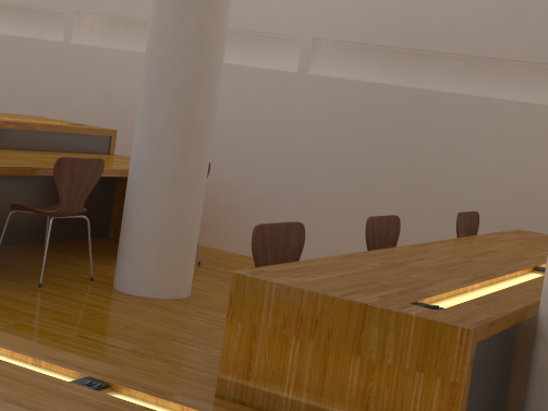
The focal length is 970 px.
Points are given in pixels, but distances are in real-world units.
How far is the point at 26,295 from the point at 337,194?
2552 millimetres

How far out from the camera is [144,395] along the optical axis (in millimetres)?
2865

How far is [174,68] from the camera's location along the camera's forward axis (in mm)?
5152

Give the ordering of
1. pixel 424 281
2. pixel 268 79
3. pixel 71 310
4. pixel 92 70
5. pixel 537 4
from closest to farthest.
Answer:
pixel 424 281 → pixel 71 310 → pixel 537 4 → pixel 268 79 → pixel 92 70

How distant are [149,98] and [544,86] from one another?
2.67 metres

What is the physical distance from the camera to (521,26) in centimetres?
611

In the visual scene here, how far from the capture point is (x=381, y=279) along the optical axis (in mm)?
3119

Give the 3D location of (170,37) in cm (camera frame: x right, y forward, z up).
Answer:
(-55, 515, 89)

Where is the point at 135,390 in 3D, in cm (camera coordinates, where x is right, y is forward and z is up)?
(-40, 288, -54)

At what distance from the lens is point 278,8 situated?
6992 mm

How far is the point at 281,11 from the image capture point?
6976mm

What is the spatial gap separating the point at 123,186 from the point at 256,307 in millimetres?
4326

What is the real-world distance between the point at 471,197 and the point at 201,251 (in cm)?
203

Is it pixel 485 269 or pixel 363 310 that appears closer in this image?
pixel 363 310

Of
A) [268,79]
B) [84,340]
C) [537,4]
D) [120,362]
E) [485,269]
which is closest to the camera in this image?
[485,269]

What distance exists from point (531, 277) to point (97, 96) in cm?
483

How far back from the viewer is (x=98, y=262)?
611 cm

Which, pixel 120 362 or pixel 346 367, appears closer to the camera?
pixel 346 367

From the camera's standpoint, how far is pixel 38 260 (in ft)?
19.4

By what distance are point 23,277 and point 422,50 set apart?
3001 mm

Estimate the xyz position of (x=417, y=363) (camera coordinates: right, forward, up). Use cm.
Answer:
(39, 262, -43)

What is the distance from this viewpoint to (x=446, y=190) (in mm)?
6381

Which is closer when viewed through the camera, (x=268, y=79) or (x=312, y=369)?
(x=312, y=369)
